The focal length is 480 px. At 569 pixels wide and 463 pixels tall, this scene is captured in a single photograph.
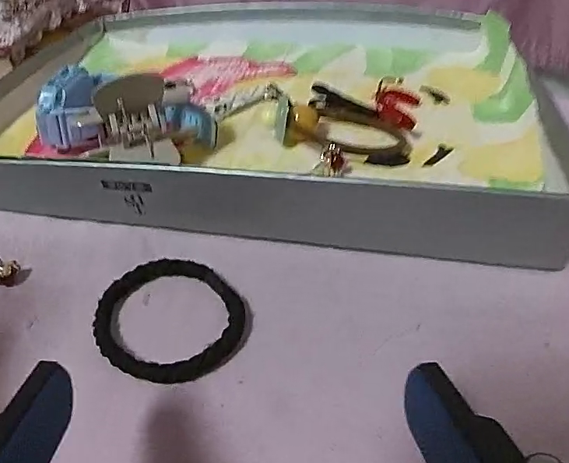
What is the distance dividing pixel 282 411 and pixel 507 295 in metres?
0.094

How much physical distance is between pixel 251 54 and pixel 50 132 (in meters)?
0.181

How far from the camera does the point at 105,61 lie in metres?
0.378

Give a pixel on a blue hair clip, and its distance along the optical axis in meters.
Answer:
[89, 118], 0.214 meters

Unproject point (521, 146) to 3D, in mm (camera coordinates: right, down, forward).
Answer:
(126, -45, 229)

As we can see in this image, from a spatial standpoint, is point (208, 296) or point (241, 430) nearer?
point (241, 430)

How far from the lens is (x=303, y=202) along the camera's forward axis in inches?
6.89

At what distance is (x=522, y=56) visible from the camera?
0.880ft

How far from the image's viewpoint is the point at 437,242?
0.175 meters

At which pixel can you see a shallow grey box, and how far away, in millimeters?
(246, 209), 184 millimeters

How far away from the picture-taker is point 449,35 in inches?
13.57

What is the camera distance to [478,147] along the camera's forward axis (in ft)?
0.778

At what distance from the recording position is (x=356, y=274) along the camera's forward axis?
179 millimetres

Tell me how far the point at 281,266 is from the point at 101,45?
1.067ft

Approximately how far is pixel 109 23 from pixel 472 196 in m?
0.378

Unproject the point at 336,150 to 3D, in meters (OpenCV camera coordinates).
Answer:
(0.025, -0.038, 0.224)

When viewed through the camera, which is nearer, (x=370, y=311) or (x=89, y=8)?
(x=370, y=311)

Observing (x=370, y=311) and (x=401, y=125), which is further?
(x=401, y=125)

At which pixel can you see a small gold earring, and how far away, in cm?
(5, 273), 18.3 cm

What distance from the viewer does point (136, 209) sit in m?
0.197

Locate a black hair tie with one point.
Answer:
[172, 321]
